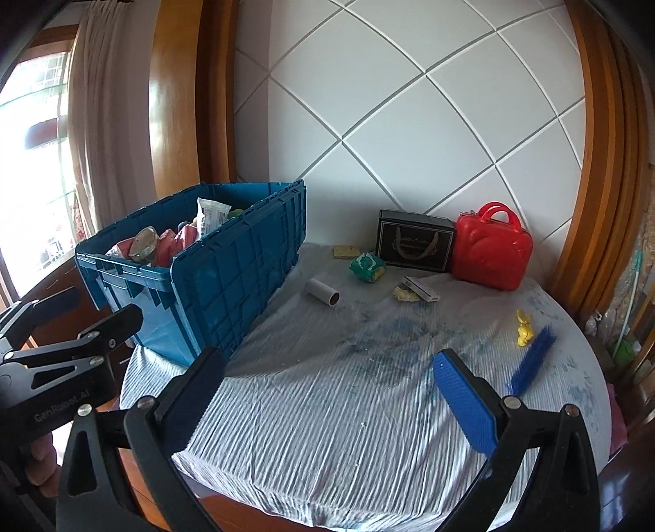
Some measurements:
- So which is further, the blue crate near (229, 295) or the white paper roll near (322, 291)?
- I think the white paper roll.
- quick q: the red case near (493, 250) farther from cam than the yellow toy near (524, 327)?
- Yep.
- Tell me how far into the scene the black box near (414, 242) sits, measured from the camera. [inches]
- The camera is 33.1 in from the black box near (414, 242).
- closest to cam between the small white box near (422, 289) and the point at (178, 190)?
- The closer one is the small white box near (422, 289).
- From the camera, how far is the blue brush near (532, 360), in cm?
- That's 46.0 cm.
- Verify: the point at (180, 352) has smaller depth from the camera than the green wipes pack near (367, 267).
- Yep.
